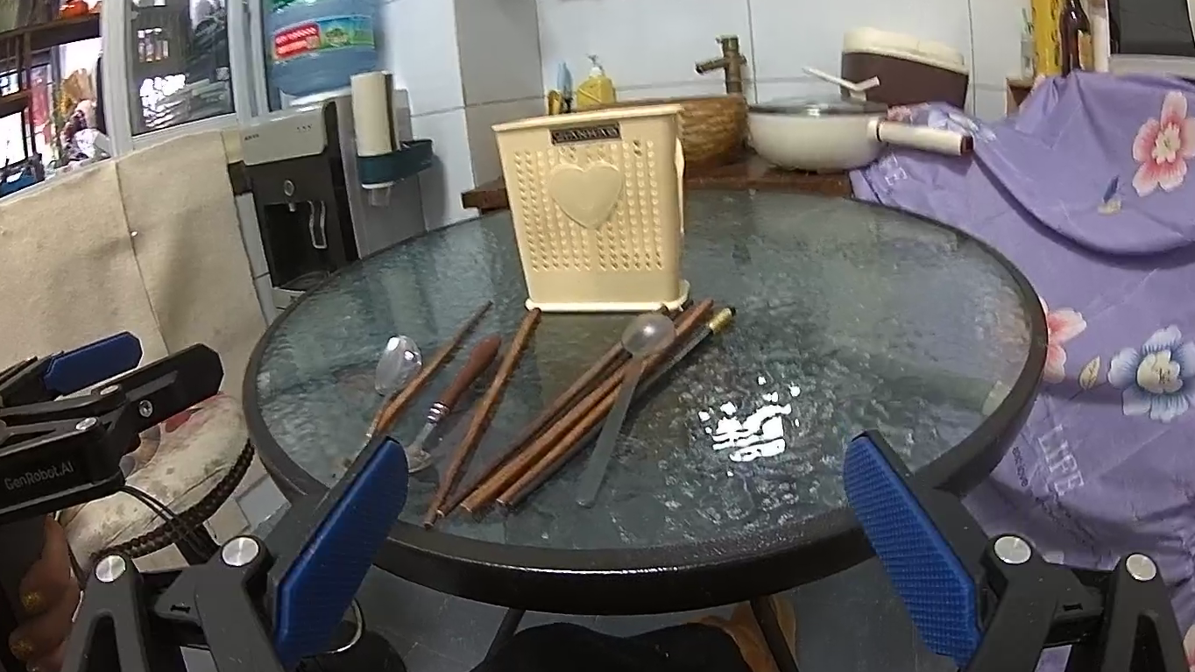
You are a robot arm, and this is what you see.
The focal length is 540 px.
Suppose a toy car drives from the purple floral cloth seen at 1059,182 straight to the photo's right side. Does it have to cross the middle of the photo? Answer in JSON.
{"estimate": "no"}
If the photo were mistakenly rotated 180 degrees and then flipped top-to-bottom, which side of centre would the purple floral cloth seen at 1059,182 be on, right or left? Answer in JSON.
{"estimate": "left"}
